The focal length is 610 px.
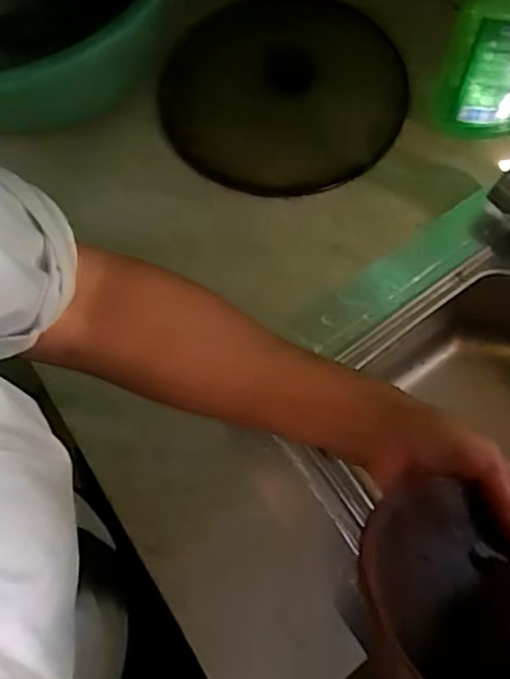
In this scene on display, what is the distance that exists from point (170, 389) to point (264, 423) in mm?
61

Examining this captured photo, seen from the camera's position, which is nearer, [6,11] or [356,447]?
[356,447]

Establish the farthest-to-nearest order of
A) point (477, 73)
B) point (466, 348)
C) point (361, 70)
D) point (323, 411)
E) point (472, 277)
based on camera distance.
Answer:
point (466, 348), point (361, 70), point (472, 277), point (477, 73), point (323, 411)

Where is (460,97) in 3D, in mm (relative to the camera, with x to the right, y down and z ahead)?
(191, -225, 530)

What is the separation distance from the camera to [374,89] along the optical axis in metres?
0.61

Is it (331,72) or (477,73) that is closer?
(477,73)

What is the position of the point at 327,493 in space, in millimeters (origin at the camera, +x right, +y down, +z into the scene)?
(59, 121, 502)

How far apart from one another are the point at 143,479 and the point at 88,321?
206mm

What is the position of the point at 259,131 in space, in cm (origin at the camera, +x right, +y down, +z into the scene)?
(0.5, -21.5, 60.0)

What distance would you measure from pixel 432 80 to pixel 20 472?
520mm

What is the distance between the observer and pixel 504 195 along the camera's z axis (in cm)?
51.4

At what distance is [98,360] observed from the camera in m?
0.37

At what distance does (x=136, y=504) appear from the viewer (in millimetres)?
515

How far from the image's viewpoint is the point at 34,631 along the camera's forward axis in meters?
0.26

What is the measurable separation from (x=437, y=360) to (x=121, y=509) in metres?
0.38

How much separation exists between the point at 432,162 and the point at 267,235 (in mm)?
183

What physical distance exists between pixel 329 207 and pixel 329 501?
0.26 metres

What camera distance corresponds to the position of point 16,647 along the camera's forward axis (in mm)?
250

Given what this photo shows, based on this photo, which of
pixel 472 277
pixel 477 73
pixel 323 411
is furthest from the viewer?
pixel 472 277

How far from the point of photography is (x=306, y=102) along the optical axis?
2.001ft

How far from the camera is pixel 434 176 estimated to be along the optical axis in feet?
1.88

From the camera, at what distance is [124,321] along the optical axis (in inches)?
14.13
